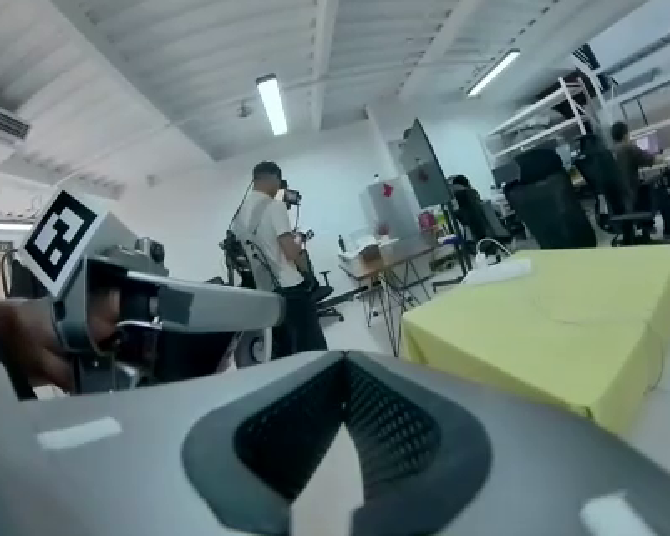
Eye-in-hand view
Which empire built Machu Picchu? The Inca Empire built Machu Picchu.
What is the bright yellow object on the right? A table with a yellow cover
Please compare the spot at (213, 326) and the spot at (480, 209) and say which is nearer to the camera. the spot at (213, 326)
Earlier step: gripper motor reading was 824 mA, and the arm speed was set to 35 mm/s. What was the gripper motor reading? 824 mA
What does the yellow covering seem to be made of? It seems to be made of cloth.
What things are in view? People, office chairs, tables, ceiling lights, shelves, a gripper
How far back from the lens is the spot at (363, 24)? ~1.7 metres
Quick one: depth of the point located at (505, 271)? ~0.7 metres
